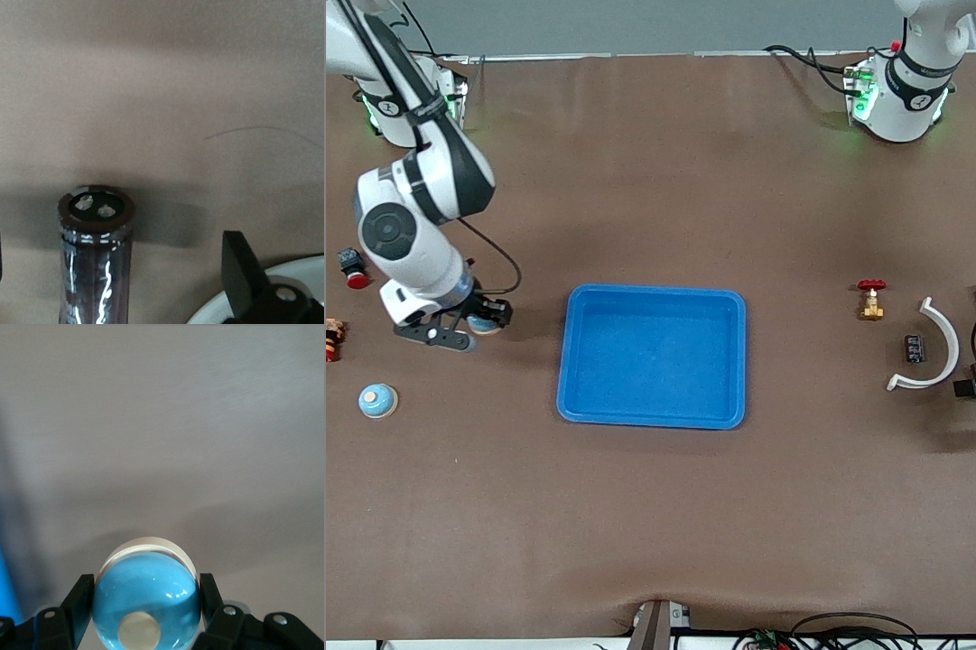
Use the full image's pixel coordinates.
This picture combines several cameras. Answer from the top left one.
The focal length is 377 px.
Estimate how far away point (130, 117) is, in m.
0.145
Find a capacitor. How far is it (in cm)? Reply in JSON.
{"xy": [97, 260], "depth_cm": 13.2}
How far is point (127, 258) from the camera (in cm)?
14.1
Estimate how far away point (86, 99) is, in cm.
14.3
